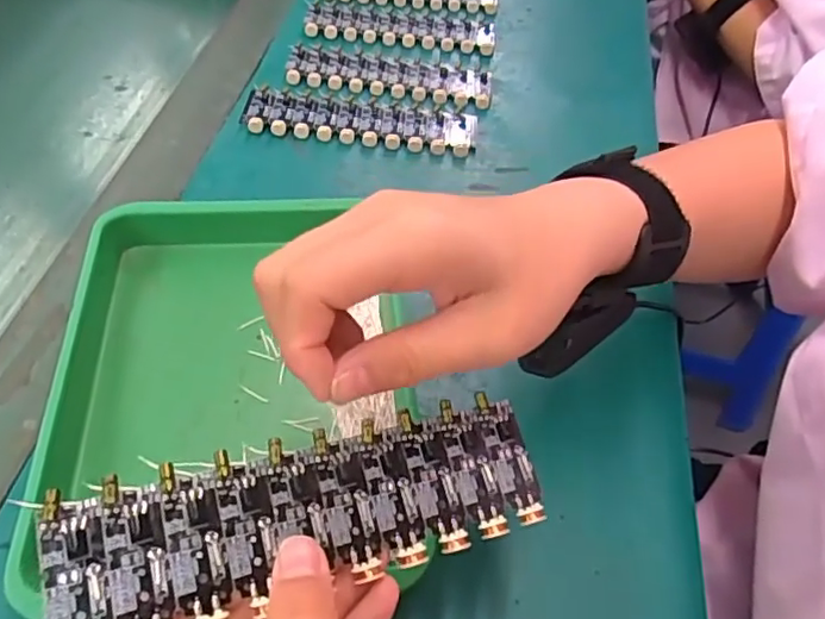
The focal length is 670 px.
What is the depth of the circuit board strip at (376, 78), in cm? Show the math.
Opposite edges: (286, 63), (492, 92)
Physical span ≈ 15.8 cm
Apparent span = √((492 − 286)² + (92 − 63)²) = 208 px
Distance = focal length × physical span ÷ apparent span = 670 × 15.8 ÷ 208 = 50.9 cm
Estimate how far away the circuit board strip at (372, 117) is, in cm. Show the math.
Opposite edges: (243, 107), (475, 138)
Physical span ≈ 16.5 cm
Apparent span = √((475 − 243)² + (138 − 107)²) = 234 px
Distance = focal length × physical span ÷ apparent span = 670 × 16.5 ÷ 234 = 47.2 cm
